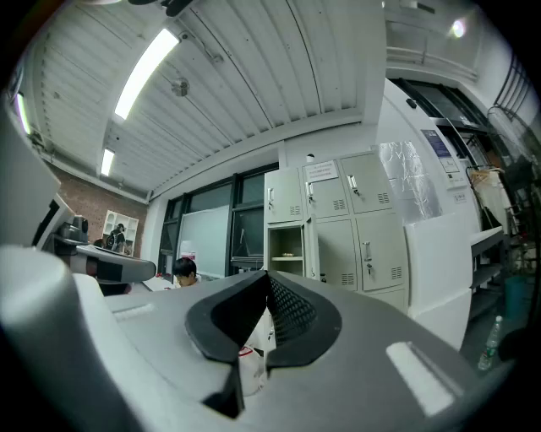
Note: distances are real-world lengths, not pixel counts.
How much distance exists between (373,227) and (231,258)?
1756 mm

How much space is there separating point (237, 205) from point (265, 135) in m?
1.179

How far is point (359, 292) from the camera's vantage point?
0.558 meters

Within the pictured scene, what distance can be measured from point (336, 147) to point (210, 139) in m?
1.904

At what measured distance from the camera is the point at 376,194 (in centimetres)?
66.1

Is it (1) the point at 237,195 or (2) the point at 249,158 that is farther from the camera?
(1) the point at 237,195

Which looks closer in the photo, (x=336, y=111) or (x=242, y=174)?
(x=336, y=111)

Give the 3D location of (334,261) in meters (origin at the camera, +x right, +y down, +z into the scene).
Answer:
(0.374, 0.281, 0.670)

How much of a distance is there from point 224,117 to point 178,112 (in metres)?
0.668

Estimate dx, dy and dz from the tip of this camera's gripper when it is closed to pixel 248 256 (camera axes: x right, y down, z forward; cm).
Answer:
(-31.3, 62.1, 177.1)

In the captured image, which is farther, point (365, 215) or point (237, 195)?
point (237, 195)

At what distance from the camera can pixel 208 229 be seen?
2275 mm

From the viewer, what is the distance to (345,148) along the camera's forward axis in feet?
4.227

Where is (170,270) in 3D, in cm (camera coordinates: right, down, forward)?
(-253.8, 147.0, 260.6)

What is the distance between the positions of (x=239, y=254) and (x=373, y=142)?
7.819 ft

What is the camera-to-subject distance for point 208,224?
90.87 inches

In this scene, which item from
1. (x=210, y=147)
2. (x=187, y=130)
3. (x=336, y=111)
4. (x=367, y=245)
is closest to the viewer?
(x=367, y=245)

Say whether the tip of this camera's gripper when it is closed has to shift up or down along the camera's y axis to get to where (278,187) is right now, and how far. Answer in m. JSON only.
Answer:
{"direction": "up", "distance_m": 0.247}

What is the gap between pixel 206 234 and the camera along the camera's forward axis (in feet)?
7.382

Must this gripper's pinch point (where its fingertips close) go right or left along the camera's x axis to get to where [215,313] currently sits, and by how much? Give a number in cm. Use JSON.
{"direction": "left", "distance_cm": 1.9}

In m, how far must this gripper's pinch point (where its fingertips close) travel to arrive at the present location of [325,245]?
0.714

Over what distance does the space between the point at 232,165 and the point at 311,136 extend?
4.368 ft

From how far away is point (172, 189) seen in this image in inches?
109.48

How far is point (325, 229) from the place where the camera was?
0.743m

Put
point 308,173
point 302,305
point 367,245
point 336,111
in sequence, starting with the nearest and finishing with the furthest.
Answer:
1. point 302,305
2. point 367,245
3. point 308,173
4. point 336,111

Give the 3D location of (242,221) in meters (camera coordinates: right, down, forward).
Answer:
(-0.453, 0.139, 2.050)

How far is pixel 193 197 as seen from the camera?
9.511 ft
